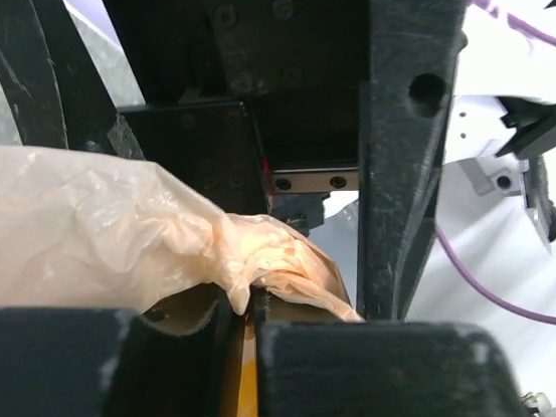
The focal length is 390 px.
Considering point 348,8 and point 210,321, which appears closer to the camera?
point 210,321

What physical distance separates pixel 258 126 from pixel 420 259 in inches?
2.72

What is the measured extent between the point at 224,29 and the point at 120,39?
42 mm

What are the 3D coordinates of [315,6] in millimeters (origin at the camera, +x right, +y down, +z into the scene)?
(9, -50, 97)

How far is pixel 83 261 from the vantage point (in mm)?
92

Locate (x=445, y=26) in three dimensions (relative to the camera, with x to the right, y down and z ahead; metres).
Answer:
(0.033, -0.035, 0.076)

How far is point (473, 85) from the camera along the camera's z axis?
0.280 meters

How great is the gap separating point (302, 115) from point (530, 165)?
52.6 cm

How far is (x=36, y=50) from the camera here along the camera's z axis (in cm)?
9.4

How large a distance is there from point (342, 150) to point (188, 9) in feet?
0.223

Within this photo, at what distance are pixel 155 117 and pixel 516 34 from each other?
258mm

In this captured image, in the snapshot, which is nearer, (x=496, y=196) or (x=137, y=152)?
(x=137, y=152)

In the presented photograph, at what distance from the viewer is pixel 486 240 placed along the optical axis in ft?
3.479

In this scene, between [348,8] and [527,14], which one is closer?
[348,8]

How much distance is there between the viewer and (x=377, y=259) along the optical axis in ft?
0.285

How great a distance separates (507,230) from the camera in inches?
41.03

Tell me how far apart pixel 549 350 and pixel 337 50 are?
1.559 meters

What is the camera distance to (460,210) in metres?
0.999

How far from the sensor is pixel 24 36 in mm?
93

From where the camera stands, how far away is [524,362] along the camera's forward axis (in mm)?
1335

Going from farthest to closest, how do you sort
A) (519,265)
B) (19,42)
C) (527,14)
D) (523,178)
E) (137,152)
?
1. (519,265)
2. (523,178)
3. (527,14)
4. (137,152)
5. (19,42)

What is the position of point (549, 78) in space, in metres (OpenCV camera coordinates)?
(0.211, -0.101, 0.306)

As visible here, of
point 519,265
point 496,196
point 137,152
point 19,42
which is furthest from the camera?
point 519,265
